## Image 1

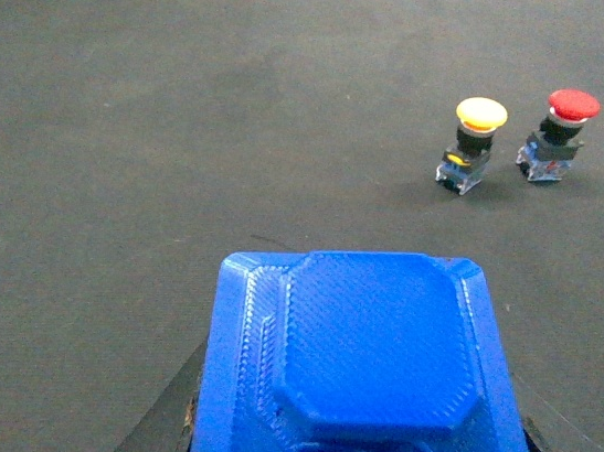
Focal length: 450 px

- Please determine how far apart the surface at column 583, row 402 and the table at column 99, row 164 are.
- around 446 mm
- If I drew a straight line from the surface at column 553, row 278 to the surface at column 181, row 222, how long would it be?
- around 304 mm
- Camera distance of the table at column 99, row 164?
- around 443 mm
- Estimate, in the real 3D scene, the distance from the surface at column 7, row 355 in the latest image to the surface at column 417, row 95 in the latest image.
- around 488 mm
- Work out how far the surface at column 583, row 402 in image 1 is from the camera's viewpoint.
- around 274 mm
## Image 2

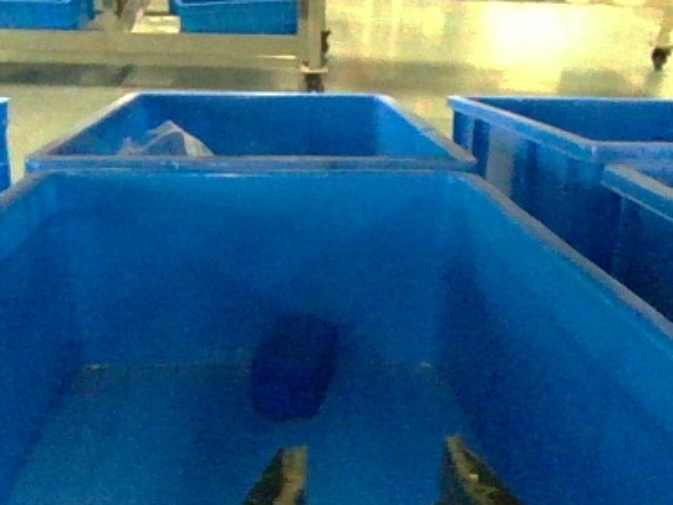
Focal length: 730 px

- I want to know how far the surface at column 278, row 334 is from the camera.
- around 528 mm
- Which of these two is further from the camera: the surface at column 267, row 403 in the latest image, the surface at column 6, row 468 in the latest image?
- the surface at column 267, row 403 in the latest image
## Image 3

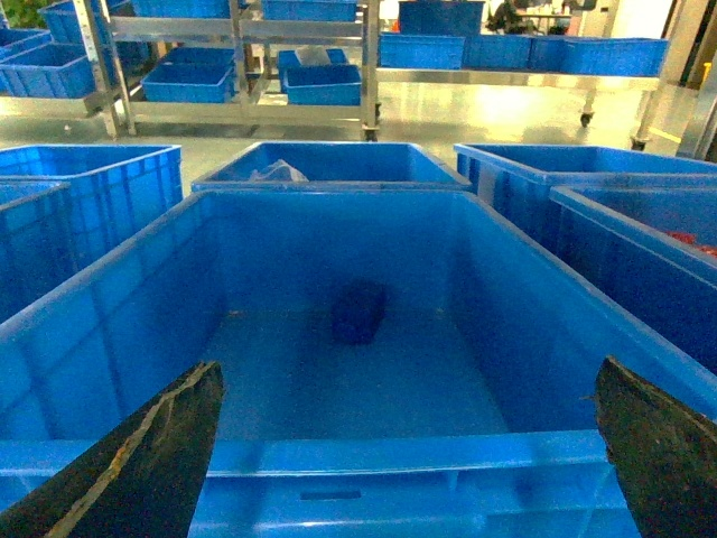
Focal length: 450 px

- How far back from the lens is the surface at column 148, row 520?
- around 76 mm
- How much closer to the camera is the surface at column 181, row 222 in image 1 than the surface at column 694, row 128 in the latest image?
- 455 mm
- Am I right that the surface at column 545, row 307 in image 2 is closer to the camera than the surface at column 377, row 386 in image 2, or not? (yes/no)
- yes
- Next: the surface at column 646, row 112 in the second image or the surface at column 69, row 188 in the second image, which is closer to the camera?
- the surface at column 69, row 188 in the second image
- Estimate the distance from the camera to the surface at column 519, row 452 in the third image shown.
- around 148 mm
